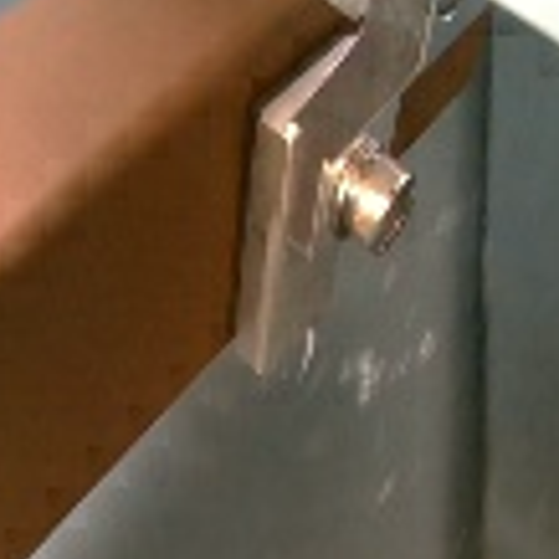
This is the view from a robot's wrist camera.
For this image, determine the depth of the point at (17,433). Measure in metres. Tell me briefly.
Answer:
Roughly 0.104 meters from the viewpoint.
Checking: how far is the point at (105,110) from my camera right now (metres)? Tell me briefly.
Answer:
It's roughly 0.107 meters from the lens.
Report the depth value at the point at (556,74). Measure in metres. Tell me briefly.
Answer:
The point at (556,74) sits about 0.227 meters away.
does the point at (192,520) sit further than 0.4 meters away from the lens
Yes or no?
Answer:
no
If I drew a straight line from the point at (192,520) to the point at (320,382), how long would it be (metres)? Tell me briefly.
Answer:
About 0.042 meters, straight-line.
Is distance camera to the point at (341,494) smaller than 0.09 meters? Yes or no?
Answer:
no
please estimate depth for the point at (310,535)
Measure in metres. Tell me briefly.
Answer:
The camera is 0.174 meters from the point at (310,535).
